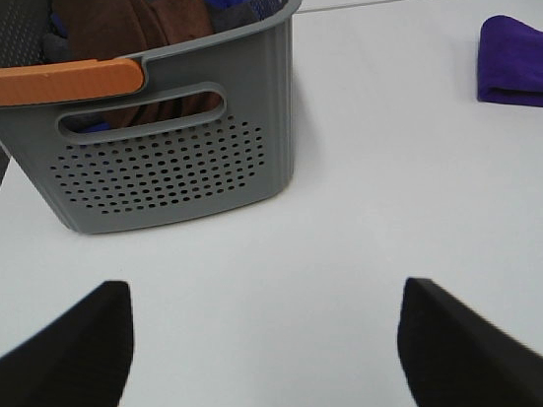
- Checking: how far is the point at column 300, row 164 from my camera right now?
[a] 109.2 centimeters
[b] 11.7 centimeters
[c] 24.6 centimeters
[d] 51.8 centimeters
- d
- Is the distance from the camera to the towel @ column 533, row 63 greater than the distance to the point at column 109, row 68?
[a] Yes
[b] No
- a
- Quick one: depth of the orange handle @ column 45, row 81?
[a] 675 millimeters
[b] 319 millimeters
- b
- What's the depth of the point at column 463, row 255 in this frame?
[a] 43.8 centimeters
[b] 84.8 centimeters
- a
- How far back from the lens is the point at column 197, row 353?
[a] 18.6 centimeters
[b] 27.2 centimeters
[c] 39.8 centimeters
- c
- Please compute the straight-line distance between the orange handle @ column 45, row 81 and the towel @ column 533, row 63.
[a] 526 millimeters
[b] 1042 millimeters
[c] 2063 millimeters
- a
